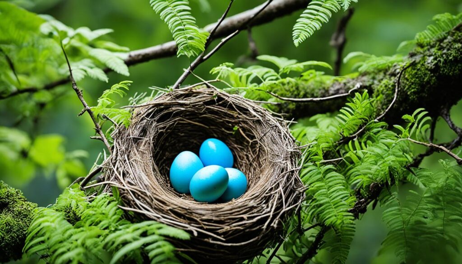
the blue egg @ <184, 170> tip-to-tip length: 0.03 metres.
the small branch fork @ <85, 104> width estimate: 0.01 metres.
estimated width of the blue egg @ <184, 170>: 0.02 metres.
object width the fern frond @ <327, 195>: 0.03 metres.
